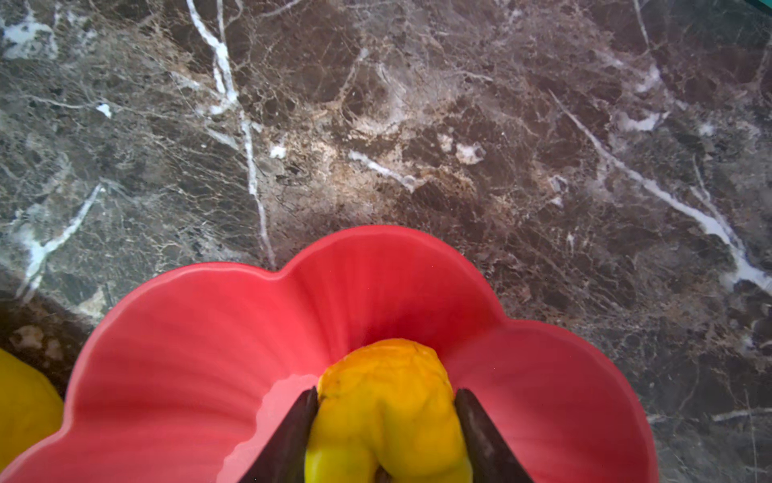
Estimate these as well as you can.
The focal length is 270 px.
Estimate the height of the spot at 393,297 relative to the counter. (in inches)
1.3in
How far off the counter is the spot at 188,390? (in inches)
1.1in
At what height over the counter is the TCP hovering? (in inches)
2.1in
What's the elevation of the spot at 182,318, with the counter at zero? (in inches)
1.7in
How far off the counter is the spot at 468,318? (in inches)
1.6in
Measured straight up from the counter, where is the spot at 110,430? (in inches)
1.6in
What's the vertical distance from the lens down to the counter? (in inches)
6.0in
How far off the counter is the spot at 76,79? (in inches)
0.0in
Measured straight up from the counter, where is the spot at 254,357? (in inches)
0.7in
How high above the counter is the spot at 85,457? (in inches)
1.7in
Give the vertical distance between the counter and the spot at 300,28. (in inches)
0.0in
